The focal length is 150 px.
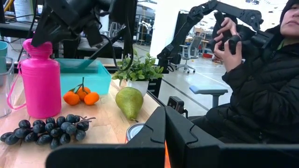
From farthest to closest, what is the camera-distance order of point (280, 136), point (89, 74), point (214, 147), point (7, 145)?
point (89, 74) → point (280, 136) → point (7, 145) → point (214, 147)

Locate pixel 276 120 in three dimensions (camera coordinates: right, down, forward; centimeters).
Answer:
(37.1, 10.4, 44.1)

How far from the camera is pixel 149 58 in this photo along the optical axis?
1.703ft

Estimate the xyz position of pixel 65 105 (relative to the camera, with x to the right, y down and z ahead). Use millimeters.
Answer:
(-244, 57, 430)

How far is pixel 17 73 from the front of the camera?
58.1cm

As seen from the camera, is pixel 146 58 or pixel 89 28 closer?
pixel 89 28

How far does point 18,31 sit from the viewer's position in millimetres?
832

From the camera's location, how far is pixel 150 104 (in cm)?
51.5

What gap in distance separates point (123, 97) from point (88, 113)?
104mm

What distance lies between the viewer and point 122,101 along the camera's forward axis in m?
0.41

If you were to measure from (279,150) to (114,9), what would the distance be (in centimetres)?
34.8

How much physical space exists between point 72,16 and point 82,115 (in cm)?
23.9

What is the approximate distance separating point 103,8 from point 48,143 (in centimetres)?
30.7

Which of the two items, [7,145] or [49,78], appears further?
[49,78]

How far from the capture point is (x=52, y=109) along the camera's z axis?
0.36 meters

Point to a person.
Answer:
(261,93)

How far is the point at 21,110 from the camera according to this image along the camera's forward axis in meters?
0.38

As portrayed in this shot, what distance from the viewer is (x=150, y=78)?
0.52 metres
